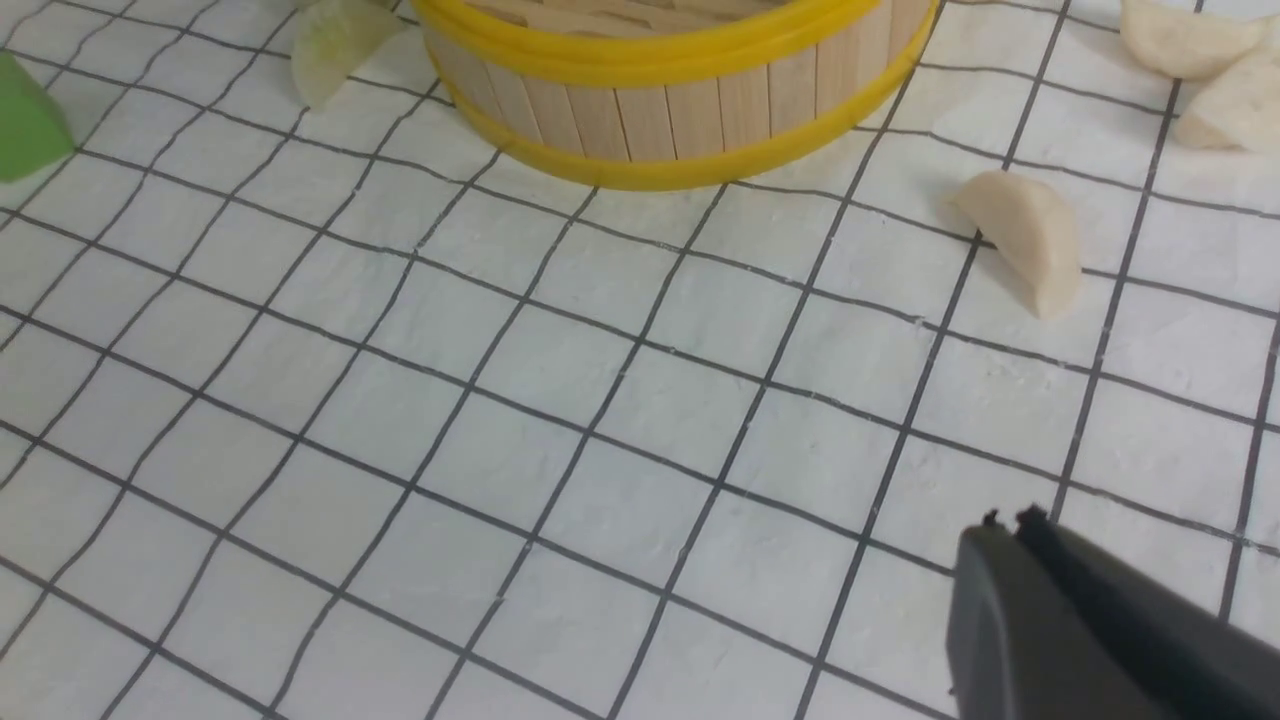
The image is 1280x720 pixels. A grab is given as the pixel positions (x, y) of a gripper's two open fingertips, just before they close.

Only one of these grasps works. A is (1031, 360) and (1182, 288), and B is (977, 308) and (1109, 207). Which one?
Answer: B

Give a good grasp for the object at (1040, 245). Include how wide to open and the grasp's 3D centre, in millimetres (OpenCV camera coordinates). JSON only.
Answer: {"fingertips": [[967, 264], [1081, 207]], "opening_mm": 46, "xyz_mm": [128, -49, 318]}

